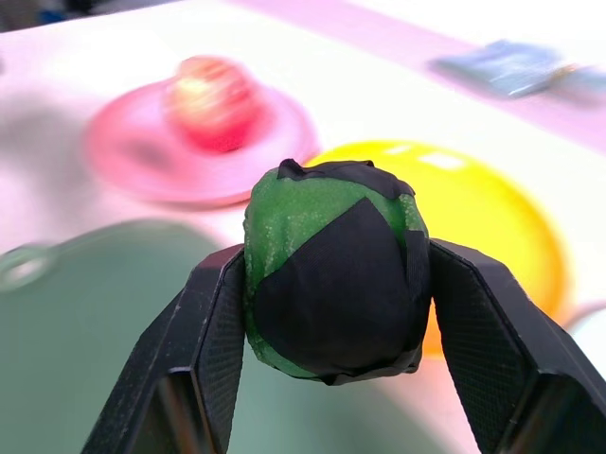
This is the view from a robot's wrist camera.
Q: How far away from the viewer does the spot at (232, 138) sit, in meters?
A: 0.329 meters
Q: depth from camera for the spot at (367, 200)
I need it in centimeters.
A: 8.7 centimeters
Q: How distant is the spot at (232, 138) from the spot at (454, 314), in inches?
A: 11.0 inches
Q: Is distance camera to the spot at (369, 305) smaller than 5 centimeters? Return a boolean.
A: false
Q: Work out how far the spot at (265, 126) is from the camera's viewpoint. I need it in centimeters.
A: 36.0 centimeters
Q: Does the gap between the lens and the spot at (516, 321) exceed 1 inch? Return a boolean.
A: true
